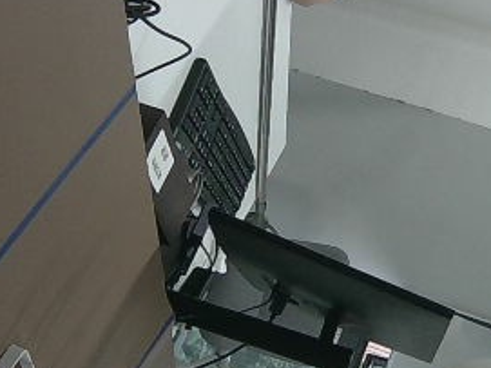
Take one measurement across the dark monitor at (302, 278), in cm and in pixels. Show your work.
Physical span ~ 31.6 cm
Endpoints: (218, 242), (441, 338)
Apparent span = sqrt((441 - 218)**2 + (338 - 242)**2) = 243 px
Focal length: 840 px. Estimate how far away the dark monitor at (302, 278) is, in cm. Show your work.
Distance from the camera = focal length * physical span / apparent span = 840 * 31.6 / 243 = 109.2 cm
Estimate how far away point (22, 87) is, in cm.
61.2
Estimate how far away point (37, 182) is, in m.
0.67
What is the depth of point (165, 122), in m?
0.99
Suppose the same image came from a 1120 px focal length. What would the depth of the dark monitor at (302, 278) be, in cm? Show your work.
Distance from the camera = focal length * physical span / apparent span = 1120 * 31.6 / 243 = 145.6 cm
